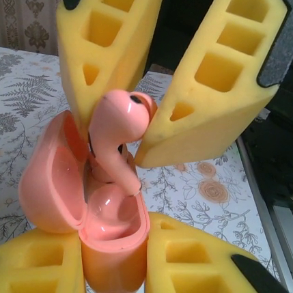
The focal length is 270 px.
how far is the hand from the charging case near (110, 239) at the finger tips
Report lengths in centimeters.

1.6

